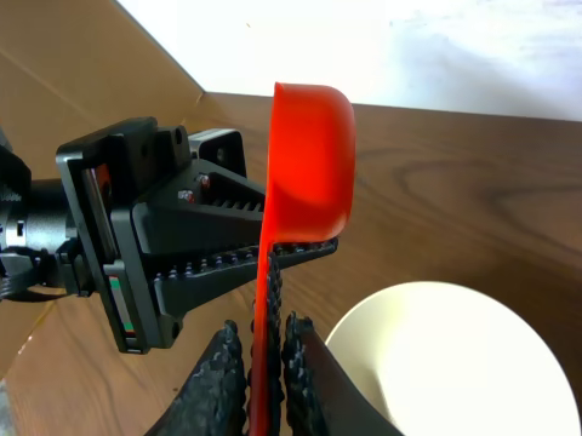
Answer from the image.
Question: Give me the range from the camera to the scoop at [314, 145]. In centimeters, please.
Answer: Roughly 11.9 cm.

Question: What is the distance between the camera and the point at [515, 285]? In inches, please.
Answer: Close to 15.0 in.

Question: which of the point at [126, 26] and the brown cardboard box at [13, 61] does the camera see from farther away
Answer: The point at [126, 26].

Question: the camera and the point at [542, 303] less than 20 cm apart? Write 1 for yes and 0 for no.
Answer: 0

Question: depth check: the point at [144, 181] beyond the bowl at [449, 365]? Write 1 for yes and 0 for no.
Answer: 0

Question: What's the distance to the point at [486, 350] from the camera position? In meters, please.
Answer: The depth is 0.320 m.

